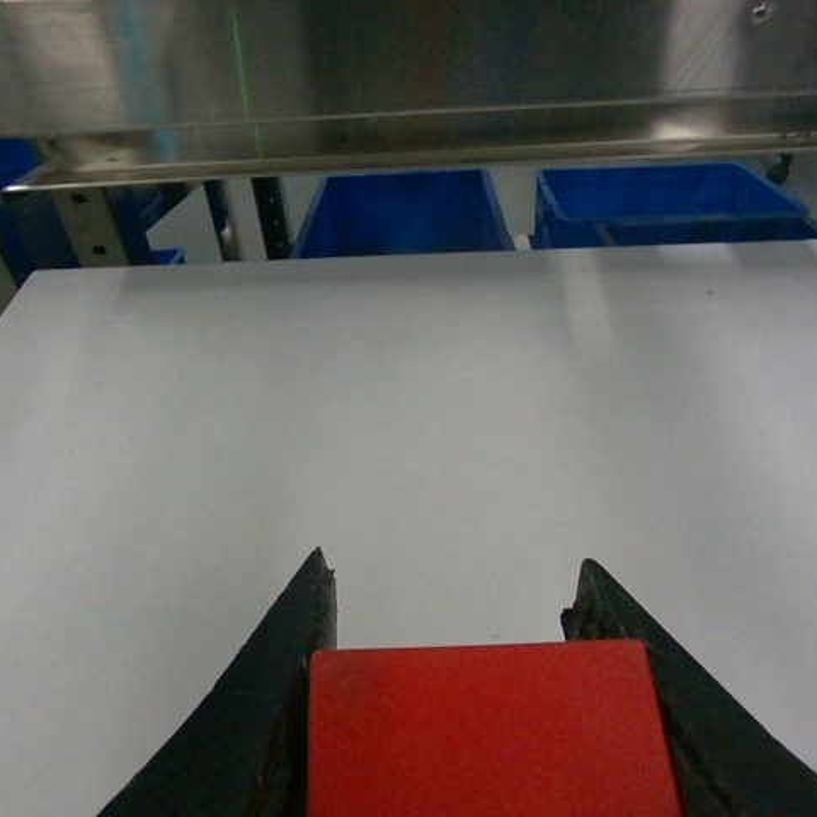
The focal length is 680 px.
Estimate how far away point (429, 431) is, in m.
0.356
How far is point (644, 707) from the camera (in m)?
0.069
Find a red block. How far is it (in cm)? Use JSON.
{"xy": [523, 731], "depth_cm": 6.2}
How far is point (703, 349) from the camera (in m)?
0.392
